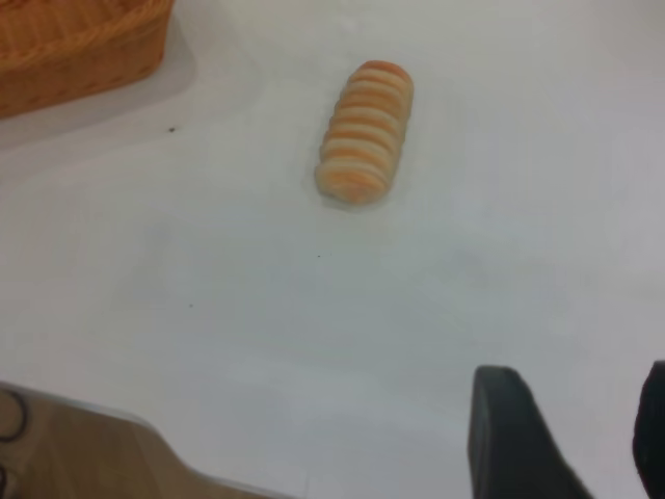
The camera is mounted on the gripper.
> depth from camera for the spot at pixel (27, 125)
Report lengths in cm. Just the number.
54
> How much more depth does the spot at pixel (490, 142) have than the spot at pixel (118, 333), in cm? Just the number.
11
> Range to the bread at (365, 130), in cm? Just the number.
51
